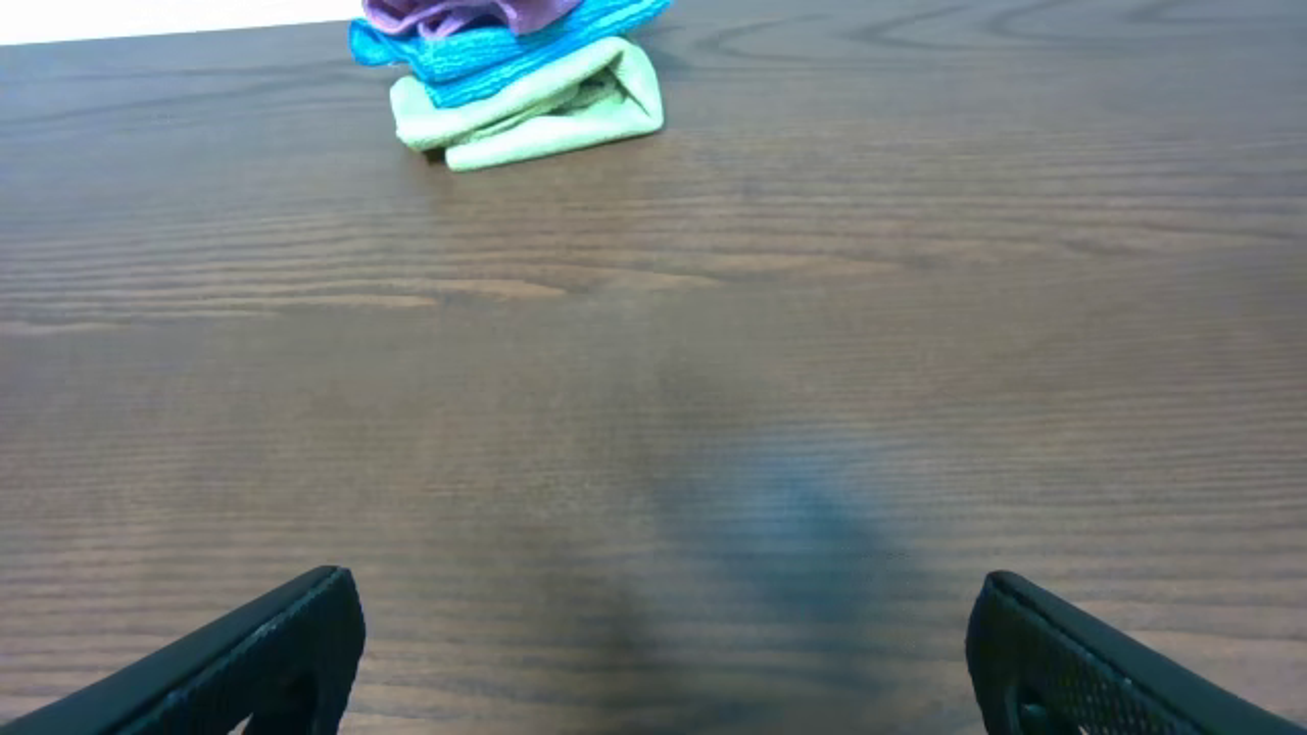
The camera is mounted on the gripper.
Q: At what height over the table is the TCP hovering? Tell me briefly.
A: The fingertips are 0.121 m off the table.
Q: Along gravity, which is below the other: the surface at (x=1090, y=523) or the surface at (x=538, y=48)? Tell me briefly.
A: The one that's lower is the surface at (x=1090, y=523).
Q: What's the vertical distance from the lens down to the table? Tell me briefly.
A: The lens's height over the table is 0.216 m.
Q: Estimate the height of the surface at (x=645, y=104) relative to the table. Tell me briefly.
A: Relative to the table, the height of the surface at (x=645, y=104) is 0.019 m.
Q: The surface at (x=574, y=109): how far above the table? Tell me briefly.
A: Measured up from the table, the surface at (x=574, y=109) is at 0.019 m.
